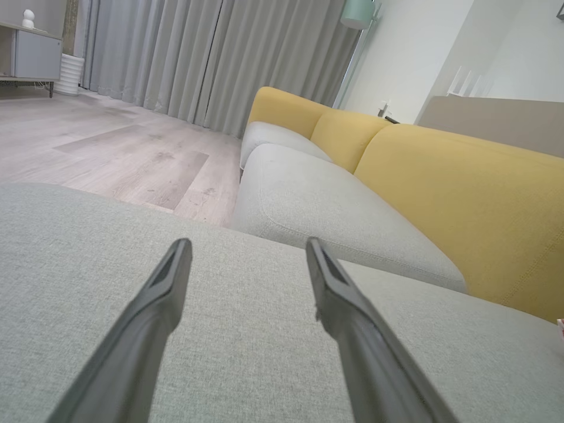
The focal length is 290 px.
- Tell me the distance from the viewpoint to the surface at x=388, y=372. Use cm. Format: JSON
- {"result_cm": 6.2}
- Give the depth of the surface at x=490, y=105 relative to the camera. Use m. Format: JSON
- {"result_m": 1.367}
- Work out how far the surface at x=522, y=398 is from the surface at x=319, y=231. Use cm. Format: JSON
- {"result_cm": 41.1}
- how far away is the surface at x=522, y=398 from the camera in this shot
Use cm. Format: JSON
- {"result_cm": 28.8}
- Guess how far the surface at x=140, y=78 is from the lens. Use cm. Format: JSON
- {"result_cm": 318.4}
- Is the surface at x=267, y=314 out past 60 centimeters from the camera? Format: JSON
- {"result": false}
